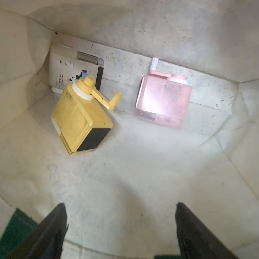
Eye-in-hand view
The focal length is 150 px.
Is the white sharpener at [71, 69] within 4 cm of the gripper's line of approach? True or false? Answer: False.
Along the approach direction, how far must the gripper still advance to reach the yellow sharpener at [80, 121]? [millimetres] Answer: ~105 mm.
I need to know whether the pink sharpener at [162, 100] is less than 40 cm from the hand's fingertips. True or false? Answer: True.
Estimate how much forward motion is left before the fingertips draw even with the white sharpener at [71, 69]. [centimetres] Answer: ~17.9 cm.
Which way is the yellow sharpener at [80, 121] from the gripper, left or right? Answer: Left.
